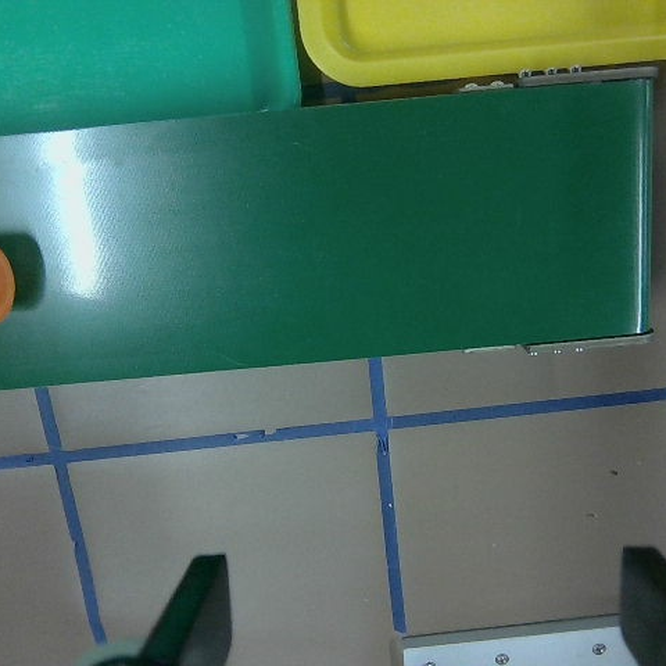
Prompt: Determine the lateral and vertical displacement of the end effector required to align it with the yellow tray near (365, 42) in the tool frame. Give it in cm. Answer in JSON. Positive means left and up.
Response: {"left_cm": 1.8, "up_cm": 21.6}

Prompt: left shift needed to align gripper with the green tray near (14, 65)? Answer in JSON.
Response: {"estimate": true}

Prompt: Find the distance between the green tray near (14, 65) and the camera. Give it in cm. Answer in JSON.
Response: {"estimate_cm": 41.6}

